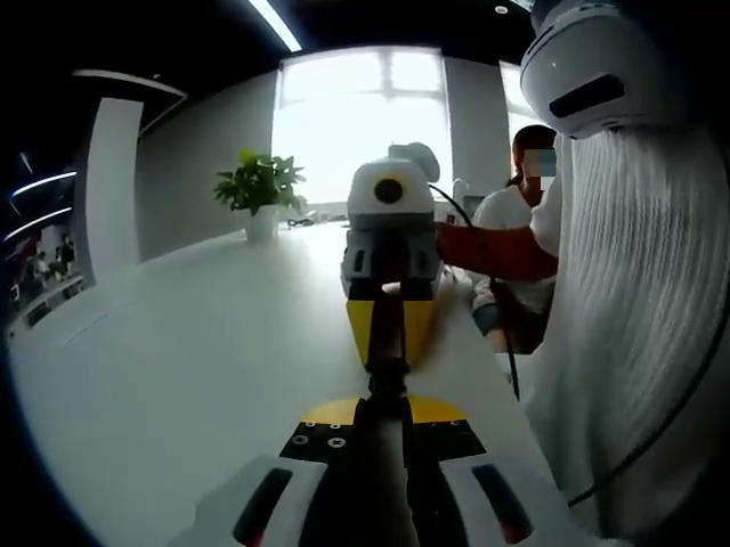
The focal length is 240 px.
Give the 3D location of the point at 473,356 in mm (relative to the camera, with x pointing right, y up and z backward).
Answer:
(76, -53, -171)

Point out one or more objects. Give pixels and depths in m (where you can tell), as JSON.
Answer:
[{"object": "small black plastic buckle", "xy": [386, 374], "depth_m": 0.145}, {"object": "potted plant", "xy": [260, 188], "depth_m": 0.735}, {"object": "white ribbed sweater", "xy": [639, 320]}, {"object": "white table", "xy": [194, 342], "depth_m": 0.186}, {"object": "bright window", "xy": [361, 121]}]

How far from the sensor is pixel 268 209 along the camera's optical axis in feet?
2.587

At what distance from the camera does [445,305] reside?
257mm

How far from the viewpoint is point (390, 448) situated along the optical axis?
101mm

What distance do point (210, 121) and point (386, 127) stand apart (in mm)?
1977

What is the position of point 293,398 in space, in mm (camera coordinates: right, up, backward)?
(-52, -70, -135)

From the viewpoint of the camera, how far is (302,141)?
2012 mm

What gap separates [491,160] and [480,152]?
124 millimetres

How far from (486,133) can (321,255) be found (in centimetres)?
223.2

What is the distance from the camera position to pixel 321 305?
26.8cm

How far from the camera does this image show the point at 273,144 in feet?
6.385

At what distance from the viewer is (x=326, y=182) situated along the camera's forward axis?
215.0cm

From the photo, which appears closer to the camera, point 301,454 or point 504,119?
point 301,454

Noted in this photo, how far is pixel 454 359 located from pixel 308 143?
8.122 feet

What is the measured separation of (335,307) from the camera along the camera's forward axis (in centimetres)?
26.4

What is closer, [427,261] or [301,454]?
[301,454]

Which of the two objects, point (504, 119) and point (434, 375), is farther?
point (504, 119)
